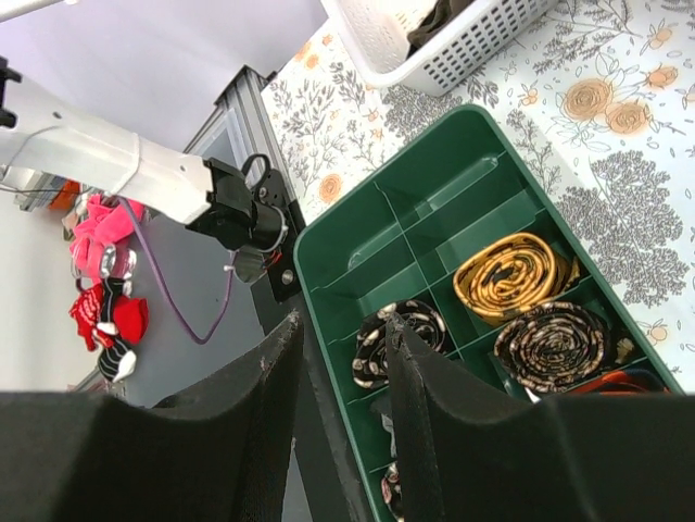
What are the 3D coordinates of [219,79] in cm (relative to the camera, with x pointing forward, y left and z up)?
(74.3, 22.4, 32.5)

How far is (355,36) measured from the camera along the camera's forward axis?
0.45m

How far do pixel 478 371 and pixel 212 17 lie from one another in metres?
0.64

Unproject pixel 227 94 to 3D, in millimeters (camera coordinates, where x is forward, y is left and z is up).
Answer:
(775, 220, 313)

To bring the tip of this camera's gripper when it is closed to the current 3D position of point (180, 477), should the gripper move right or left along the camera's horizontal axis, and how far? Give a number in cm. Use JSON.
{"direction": "left", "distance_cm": 1.8}

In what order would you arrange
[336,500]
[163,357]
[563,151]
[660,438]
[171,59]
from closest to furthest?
[660,438], [563,151], [336,500], [171,59], [163,357]

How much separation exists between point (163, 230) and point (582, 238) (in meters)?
0.72

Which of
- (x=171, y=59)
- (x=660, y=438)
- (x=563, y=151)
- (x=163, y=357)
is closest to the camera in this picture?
(x=660, y=438)

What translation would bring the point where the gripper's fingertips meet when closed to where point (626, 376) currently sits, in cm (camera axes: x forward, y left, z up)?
(11.6, -17.6, -5.1)

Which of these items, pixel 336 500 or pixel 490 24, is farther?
pixel 336 500

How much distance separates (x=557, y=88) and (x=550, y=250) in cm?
18.8

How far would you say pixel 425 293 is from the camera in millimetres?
370

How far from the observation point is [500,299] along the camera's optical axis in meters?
0.34

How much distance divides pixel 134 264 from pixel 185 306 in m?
0.22

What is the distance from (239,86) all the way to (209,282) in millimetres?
352

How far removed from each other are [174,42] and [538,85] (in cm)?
54.9

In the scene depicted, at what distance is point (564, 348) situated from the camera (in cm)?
31.5

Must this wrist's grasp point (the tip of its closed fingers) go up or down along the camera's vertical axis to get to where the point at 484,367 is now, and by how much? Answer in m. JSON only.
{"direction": "down", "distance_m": 0.066}

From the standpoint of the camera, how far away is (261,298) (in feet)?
1.98

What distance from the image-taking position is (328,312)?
437 millimetres

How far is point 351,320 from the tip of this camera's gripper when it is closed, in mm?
310

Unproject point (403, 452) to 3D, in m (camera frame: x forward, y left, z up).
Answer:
(0.097, -0.013, -0.043)

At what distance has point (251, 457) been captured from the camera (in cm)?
7.0

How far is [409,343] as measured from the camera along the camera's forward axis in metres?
0.11

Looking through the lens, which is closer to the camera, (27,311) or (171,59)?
(171,59)

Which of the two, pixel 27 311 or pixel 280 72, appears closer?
pixel 280 72

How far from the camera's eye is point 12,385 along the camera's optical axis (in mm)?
1925
